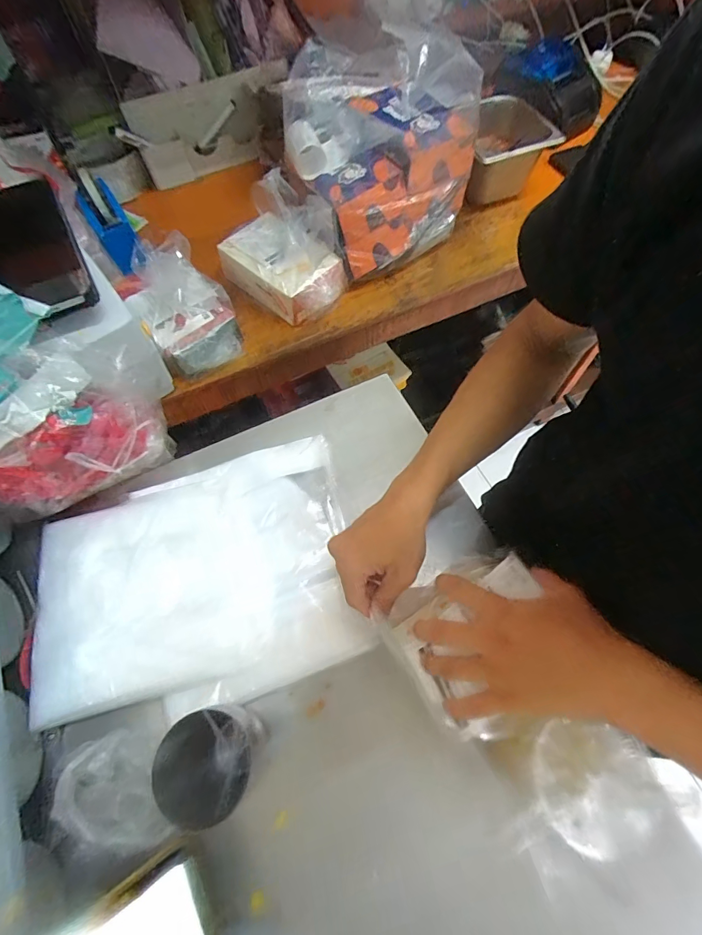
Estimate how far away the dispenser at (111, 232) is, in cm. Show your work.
Endpoints: (79, 185), (133, 272)
Actual span: about 17.1 cm
Span in pixels = sqrt((133 - 79)^2 + (272 - 185)^2) = 102 px
Focal length: about 410 px
Distance from the camera = focal length * actual span / span in pixels = 410 * 17.1 / 102 = 68.7 cm
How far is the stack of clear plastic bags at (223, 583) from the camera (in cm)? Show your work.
Endpoints: (30, 715), (373, 630)
Actual span: about 38.5 cm
Span in pixels = sqrt((373 - 30)^2 + (715 - 630)^2) = 353 px
Distance from the camera = focal length * actual span / span in pixels = 410 * 38.5 / 353 = 44.7 cm
